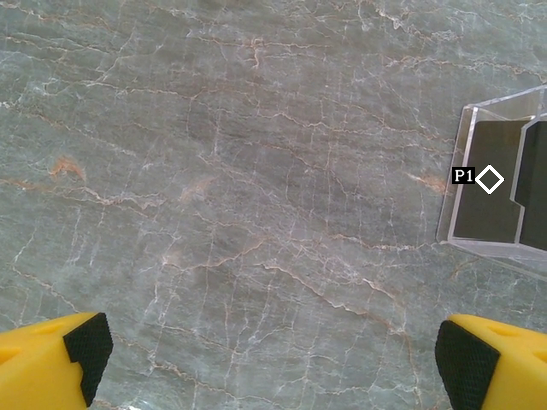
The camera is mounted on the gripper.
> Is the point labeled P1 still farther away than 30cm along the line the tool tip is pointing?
No
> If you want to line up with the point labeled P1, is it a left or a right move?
Right
